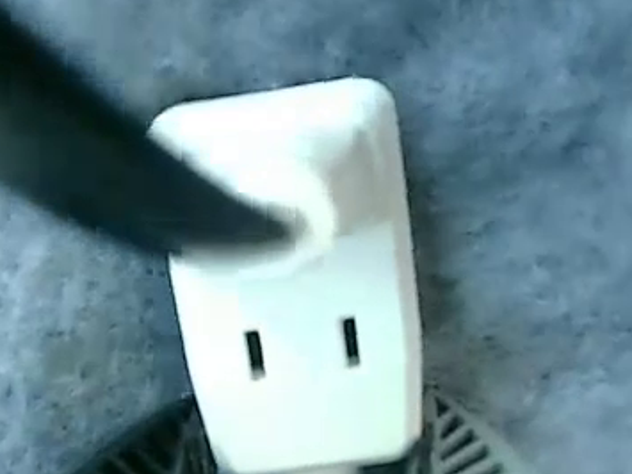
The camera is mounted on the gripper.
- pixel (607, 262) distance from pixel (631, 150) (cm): 1.5
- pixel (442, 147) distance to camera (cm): 11.6
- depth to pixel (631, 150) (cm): 11.3
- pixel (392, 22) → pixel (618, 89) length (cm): 3.1
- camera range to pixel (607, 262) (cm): 11.5
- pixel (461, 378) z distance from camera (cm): 12.0
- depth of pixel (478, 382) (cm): 11.9
